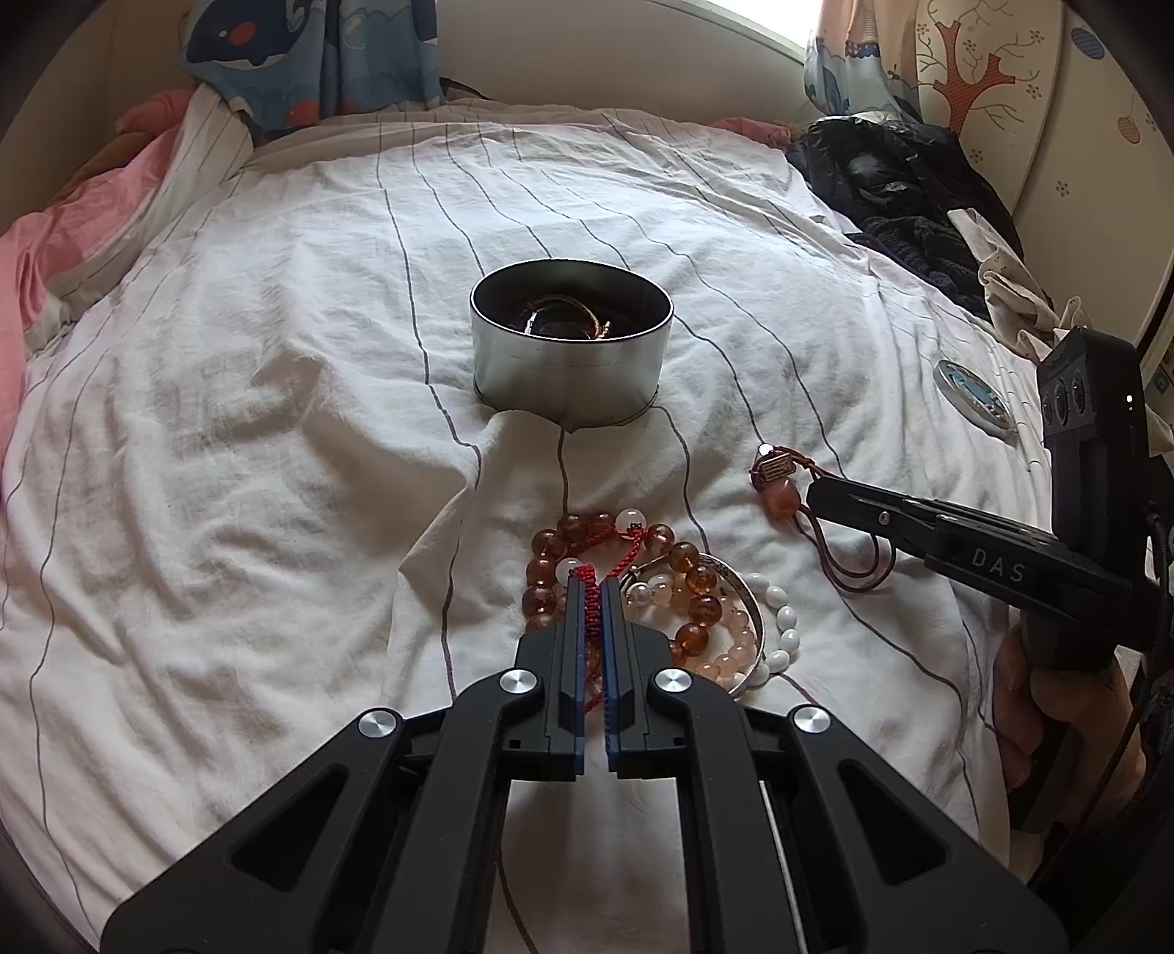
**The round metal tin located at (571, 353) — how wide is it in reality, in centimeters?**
8.9 centimeters

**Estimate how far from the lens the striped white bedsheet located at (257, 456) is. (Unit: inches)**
5.9 inches

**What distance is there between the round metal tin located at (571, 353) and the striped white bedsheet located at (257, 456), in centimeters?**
13.8 centimeters

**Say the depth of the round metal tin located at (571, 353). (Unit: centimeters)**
17.9 centimeters

